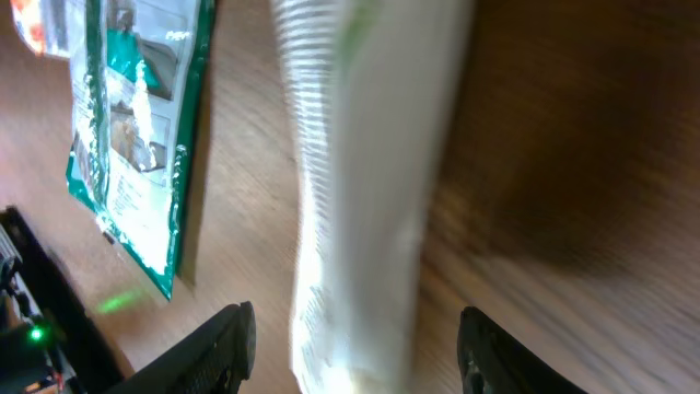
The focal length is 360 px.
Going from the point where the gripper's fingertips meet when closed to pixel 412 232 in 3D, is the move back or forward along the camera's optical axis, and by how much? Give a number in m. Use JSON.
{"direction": "forward", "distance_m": 0.029}

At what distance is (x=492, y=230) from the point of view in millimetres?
108

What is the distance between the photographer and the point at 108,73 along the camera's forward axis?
192mm

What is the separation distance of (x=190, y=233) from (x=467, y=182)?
0.169m

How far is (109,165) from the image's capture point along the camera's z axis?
22.2 centimetres

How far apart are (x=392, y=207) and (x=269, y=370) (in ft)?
0.434

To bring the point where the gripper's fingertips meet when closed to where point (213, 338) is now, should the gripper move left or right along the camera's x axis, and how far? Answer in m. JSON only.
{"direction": "left", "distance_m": 0.028}

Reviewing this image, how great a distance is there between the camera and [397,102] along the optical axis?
0.108 m

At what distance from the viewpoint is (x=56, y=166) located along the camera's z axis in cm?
33.0

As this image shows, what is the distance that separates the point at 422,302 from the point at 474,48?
8.6 cm

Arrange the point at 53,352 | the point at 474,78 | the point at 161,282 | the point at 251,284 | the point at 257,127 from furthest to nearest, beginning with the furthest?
the point at 53,352 → the point at 161,282 → the point at 251,284 → the point at 257,127 → the point at 474,78

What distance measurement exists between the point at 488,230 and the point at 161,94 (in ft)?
0.527

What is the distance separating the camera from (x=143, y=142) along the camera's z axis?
0.618 ft

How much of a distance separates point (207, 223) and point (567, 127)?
6.96 inches

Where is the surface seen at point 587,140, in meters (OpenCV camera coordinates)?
(0.061, -0.014, 0.089)

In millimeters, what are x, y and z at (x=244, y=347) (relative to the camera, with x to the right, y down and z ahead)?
(-28, 41, 95)

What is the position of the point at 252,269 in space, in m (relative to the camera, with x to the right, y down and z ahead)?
(-0.049, 0.038, 0.184)

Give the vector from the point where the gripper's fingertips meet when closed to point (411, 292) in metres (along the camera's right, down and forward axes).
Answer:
(0.024, 0.001, 0.035)

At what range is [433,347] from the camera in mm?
130

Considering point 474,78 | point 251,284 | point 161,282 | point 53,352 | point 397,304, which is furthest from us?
point 53,352

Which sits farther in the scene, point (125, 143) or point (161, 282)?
point (161, 282)

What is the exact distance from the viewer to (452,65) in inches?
4.08

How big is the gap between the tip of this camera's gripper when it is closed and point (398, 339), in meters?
0.051

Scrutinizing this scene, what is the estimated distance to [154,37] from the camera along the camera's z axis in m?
0.164

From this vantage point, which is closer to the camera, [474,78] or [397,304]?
[474,78]

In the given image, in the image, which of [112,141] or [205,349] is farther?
[112,141]

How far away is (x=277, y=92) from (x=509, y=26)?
0.295ft
